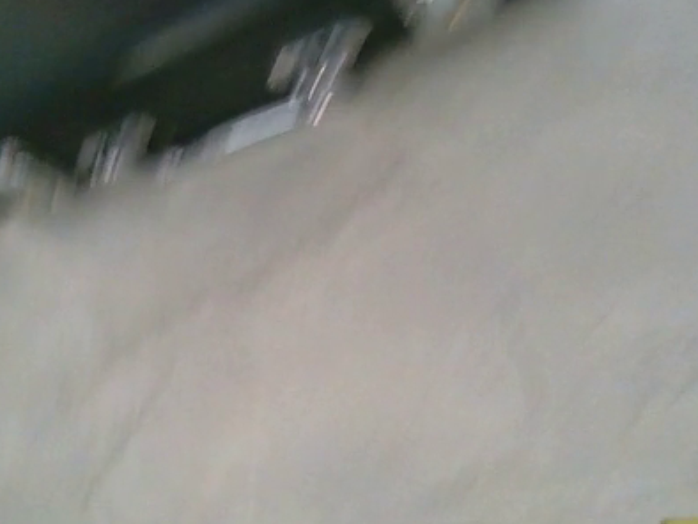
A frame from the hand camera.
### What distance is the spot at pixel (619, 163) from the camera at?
23.8 cm

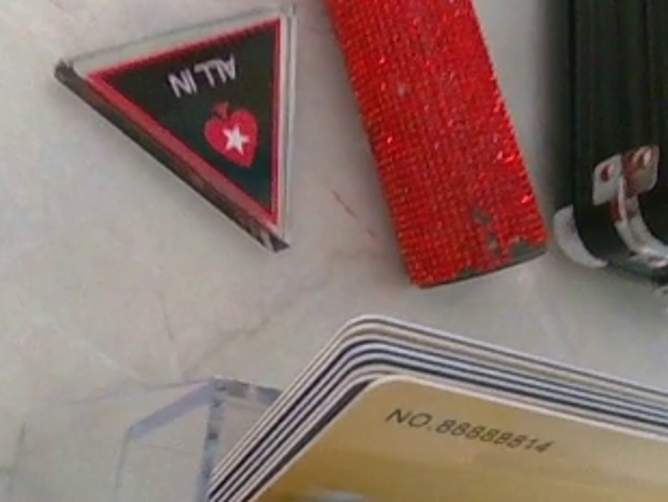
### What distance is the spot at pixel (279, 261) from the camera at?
22.1 cm

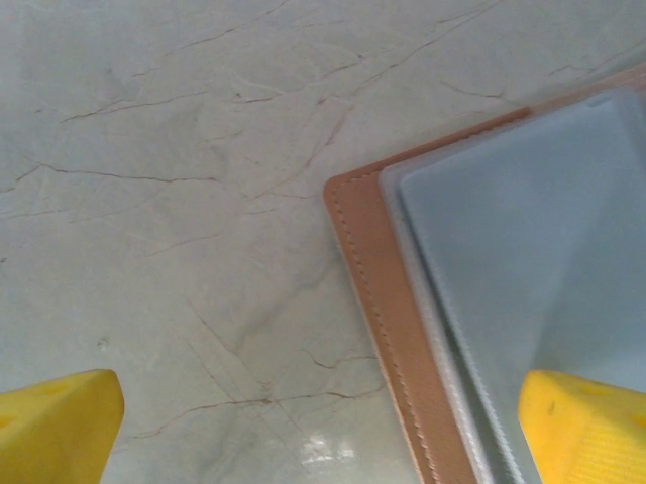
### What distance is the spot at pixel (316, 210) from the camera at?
11.5 cm

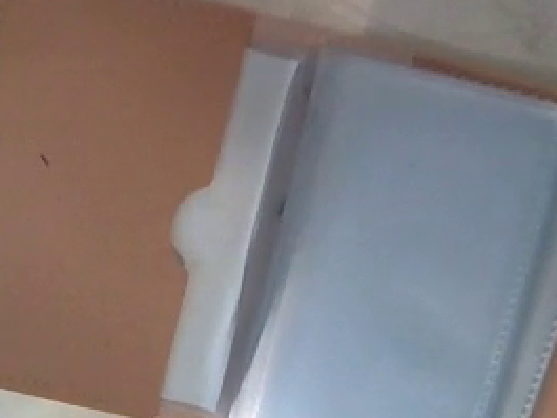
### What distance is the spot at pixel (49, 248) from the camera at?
19.2 cm

